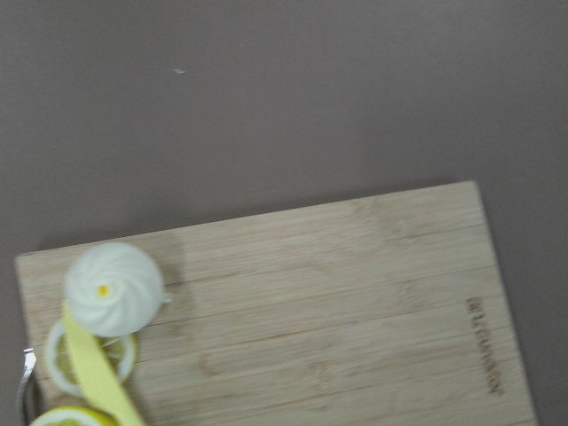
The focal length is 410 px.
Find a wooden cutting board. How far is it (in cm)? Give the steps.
Pixel: (350, 312)
Endpoints: (139, 357), (506, 302)
Size in pixels = sqrt((506 - 139)^2 + (357 - 302)^2) = 371 px
True size ≈ 24.9 cm
Depth = focal length * true size / size in pixels = 410 * 24.9 / 371 = 27.5 cm
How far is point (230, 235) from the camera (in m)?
0.278
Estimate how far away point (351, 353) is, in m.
0.276
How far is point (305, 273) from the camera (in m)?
0.279
